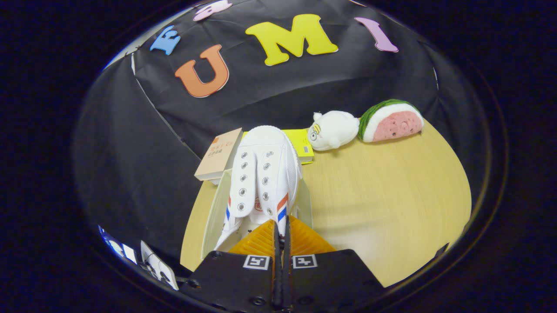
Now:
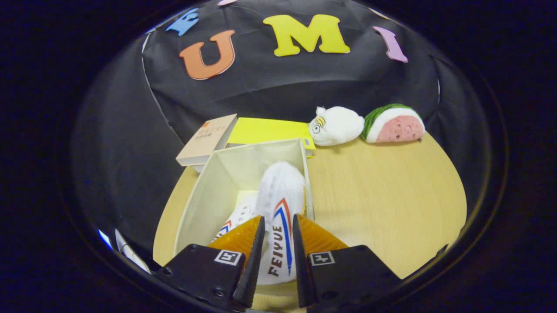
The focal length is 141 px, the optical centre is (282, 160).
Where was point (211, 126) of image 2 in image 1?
[220, 142]
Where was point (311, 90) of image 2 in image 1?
[308, 94]
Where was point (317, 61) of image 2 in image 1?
[307, 64]
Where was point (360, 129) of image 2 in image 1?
[355, 131]
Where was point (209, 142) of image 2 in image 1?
[221, 158]
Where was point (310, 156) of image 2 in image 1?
[310, 162]
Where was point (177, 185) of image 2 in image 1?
[198, 198]
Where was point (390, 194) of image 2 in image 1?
[385, 194]
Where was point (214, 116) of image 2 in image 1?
[223, 131]
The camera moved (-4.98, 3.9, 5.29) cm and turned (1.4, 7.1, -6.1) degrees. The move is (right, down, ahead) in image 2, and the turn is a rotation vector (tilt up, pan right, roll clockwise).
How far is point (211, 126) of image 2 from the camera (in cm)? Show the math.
Same point in image 1: (220, 142)
Lens distortion: too large to triangulate
Depth: about 47.9 cm
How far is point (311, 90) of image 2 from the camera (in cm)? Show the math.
Same point in image 1: (308, 94)
Lens distortion: too large to triangulate
Depth: about 55.6 cm
